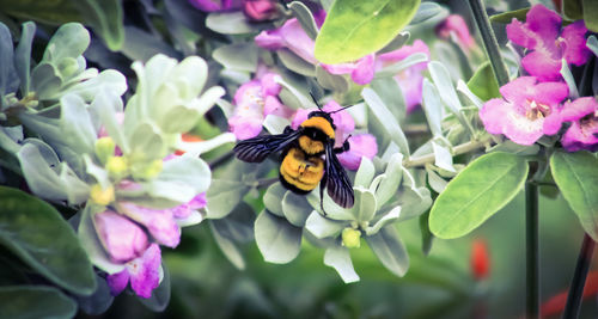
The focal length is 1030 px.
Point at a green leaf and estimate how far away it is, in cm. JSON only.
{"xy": [477, 194], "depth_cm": 25.5}
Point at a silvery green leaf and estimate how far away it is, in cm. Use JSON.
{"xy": [447, 91], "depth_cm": 27.2}
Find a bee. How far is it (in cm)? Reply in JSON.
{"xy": [305, 158], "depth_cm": 27.7}
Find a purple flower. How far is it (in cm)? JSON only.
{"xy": [523, 109], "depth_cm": 25.4}
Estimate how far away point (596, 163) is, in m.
0.253
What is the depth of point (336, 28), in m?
0.242
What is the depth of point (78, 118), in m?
0.229
